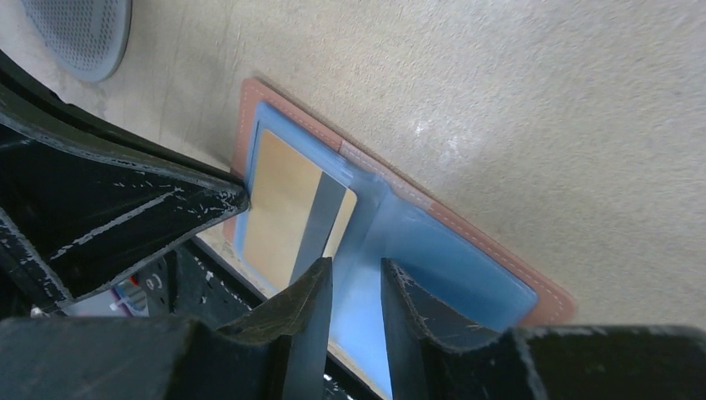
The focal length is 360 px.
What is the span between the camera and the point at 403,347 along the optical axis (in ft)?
0.239

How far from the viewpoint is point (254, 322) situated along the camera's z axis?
0.078 metres

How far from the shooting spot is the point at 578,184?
104 millimetres

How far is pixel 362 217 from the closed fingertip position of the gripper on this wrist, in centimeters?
2.2

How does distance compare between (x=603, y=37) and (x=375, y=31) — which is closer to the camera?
(x=603, y=37)

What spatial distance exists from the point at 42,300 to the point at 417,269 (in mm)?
140

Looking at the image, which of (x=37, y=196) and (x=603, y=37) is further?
(x=37, y=196)

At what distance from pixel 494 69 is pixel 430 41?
22 millimetres

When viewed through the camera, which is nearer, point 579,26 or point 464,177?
point 579,26

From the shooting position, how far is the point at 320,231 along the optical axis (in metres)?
0.170

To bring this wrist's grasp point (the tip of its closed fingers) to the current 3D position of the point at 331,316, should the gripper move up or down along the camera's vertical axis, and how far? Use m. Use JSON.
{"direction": "down", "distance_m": 0.032}

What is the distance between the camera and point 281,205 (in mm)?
181

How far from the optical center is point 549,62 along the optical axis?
3.87 inches

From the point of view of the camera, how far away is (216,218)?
171 millimetres

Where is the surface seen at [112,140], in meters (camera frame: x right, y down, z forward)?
(-0.097, -0.025, 0.141)

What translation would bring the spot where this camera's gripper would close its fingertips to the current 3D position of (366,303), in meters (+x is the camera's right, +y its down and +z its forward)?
(0.005, 0.020, 0.023)

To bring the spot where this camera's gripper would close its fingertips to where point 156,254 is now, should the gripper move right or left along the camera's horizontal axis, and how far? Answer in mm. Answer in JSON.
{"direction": "left", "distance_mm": 86}

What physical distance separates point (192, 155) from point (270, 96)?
87 millimetres

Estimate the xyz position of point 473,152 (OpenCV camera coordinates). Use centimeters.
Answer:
(3.7, -1.7, 11.9)

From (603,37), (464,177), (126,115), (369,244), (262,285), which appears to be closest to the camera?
(603,37)

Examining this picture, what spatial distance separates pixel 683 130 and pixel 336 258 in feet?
0.427

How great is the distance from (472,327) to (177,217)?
13.6cm

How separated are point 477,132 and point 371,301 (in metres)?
0.092

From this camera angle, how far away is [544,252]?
11.7cm

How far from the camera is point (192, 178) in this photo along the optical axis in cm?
15.4

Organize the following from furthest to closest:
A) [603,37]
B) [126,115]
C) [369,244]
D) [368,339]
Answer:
[126,115] > [368,339] > [369,244] > [603,37]

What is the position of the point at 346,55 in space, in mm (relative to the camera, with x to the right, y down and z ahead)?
(-5, -56, 135)
